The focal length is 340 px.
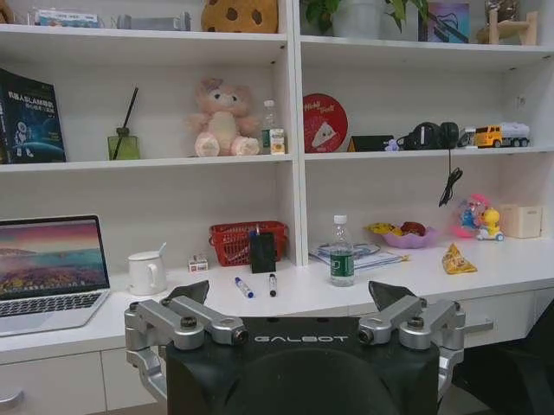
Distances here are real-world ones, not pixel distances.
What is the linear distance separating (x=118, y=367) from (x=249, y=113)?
0.855 m

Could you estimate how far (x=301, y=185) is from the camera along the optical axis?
3.376ft

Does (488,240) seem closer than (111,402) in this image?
No

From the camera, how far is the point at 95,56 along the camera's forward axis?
1019 mm

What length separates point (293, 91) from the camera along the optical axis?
0.995 meters

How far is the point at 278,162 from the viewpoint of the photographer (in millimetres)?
1201

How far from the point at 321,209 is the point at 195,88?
0.634m

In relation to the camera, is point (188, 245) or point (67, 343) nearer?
point (67, 343)

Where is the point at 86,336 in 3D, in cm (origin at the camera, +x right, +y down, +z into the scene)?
(-35.1, 23.9, 63.5)

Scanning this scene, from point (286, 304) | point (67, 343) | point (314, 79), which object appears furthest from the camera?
point (314, 79)

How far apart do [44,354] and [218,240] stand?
54.1 centimetres

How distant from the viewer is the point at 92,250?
2.735 ft

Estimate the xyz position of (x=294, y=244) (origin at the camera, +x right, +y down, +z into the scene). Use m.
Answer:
(0.068, 0.106, 1.059)

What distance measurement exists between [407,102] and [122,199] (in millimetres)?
1129

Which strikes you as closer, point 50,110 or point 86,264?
point 86,264

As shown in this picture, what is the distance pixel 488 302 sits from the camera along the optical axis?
812 mm

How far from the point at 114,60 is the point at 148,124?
21.4 centimetres

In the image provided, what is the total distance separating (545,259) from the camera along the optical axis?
100.2 centimetres

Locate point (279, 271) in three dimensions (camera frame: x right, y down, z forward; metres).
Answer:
(0.019, 0.183, 1.006)

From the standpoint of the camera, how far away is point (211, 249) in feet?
4.020

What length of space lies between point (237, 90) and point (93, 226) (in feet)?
2.075

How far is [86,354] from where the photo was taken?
624 millimetres

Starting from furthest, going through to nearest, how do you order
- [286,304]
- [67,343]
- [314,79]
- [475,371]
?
[314,79] > [475,371] > [286,304] > [67,343]
